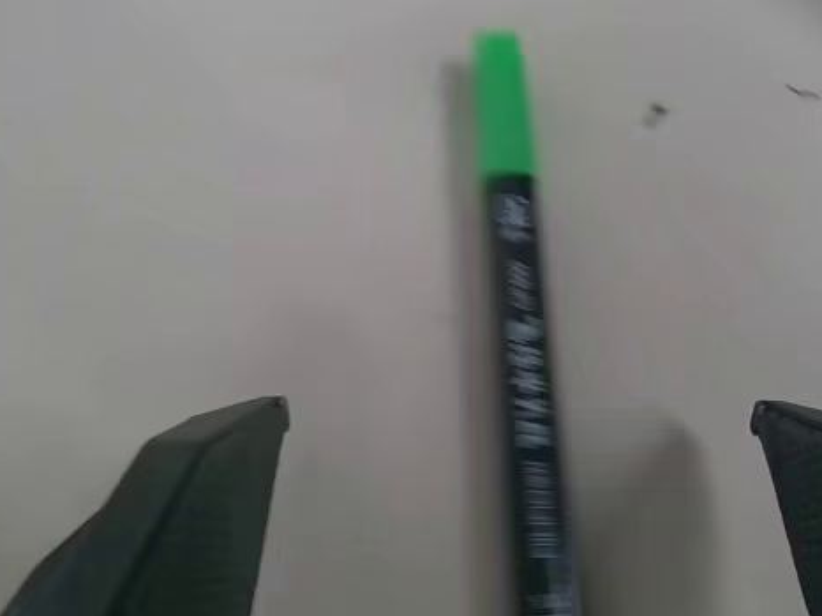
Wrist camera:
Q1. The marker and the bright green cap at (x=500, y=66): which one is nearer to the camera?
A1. The marker

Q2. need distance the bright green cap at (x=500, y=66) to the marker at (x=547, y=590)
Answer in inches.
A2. 3.8 inches

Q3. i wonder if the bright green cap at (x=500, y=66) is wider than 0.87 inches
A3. No

